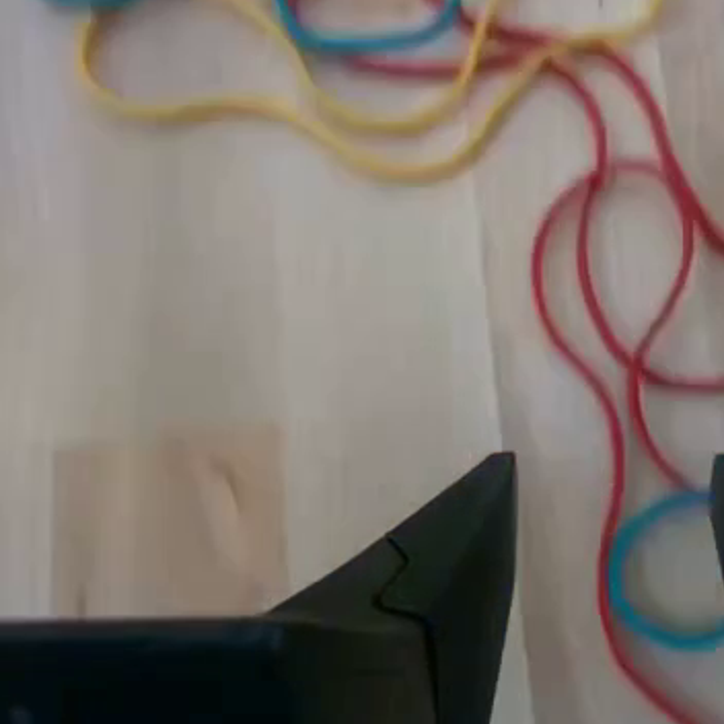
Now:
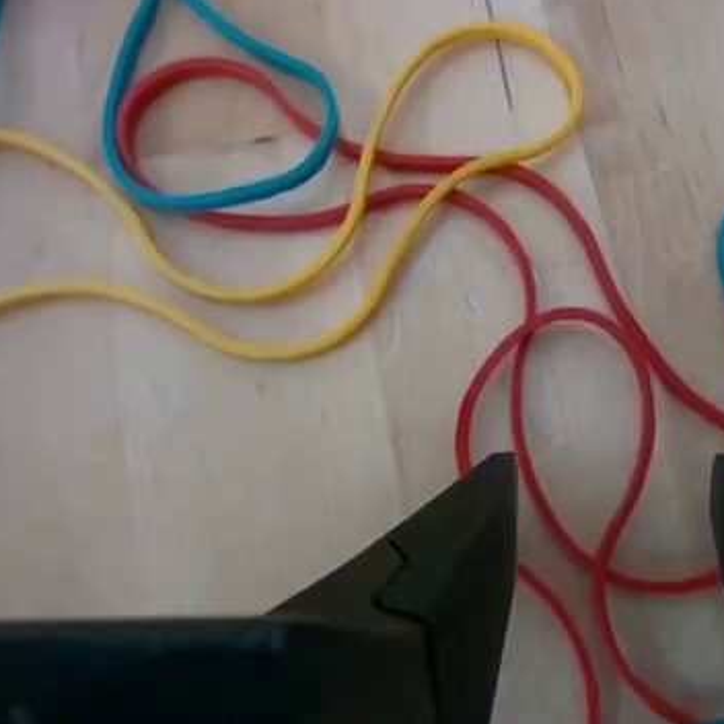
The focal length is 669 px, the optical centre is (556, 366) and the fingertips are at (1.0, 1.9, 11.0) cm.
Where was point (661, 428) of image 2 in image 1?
[696, 262]
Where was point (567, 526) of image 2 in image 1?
[613, 328]
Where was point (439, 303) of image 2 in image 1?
[529, 147]
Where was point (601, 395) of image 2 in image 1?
[651, 232]
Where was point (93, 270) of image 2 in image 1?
[260, 90]
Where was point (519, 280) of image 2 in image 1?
[594, 137]
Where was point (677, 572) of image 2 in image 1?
[697, 374]
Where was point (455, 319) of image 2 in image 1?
[540, 162]
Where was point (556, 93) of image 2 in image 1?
out of view
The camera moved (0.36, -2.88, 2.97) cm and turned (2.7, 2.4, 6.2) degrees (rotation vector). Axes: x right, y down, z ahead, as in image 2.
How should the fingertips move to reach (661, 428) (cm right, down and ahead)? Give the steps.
Match in image 1: (696, 262)
Lens distortion: small
Corrected for the turn = (696, 262) rotated by (-2.7, -2.4, -6.2) degrees = (656, 282)
Parallax in y = 282 - 428 = -146 px
Pixels from centre = 282 - 366 = -84 px
Depth = (focal length · move down - pixels from centre · move ahead) / parallax = (669 · (-2.88) - (-84) · 2.97) / (-146) = (-1926.72 - (-249.48)) / (-146) = -1677.24 / (-146) = 11.5 cm
Right of the camera = (x - centre x) · depth / focal length = (661 - 556) · 11.5 / 669 = 1.8 cm
Down from the camera = (y - centre y) · depth / focal length = (428 - 366) · 11.5 / 669 = 1.1 cm
From the fingertips = (right, down, depth) - fingertips = (1.8, 1.1, 11.5) - (1.0, 1.9, 11.0) = (0.8, -0.8, 0.5) cm
Between the fingers? maybe
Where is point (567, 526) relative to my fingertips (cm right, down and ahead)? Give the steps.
Match in image 1: (613, 328)
Lens distortion: small
Corrected for the turn = (613, 328) rotated by (-2.7, -2.4, -6.2) degrees = (582, 355)
Parallax in y = 355 - 526 = -171 px
Pixels from centre = 355 - 366 = -11 px
Depth = (focal length · move down - pixels from centre · move ahead) / parallax = (669 · (-2.88) - (-11) · 2.97) / (-171) = (-1926.72 - (-32.67)) / (-171) = -1894.05 / (-171) = 11.1 cm
Right of the camera = (x - centre x) · depth / focal length = (567 - 556) · 11.1 / 669 = 0.2 cm
Down from the camera = (y - centre y) · depth / focal length = (526 - 366) · 11.1 / 669 = 2.7 cm
From the fingertips = (right, down, depth) - fingertips = (0.2, 2.7, 11.1) - (1.0, 1.9, 11.0) = (-0.8, 0.8, 0.1) cm
Between the fingers? yes
